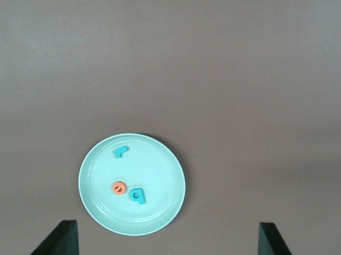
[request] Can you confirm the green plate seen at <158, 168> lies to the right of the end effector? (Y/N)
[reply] N
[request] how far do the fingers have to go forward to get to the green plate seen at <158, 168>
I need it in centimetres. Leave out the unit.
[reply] 40.7
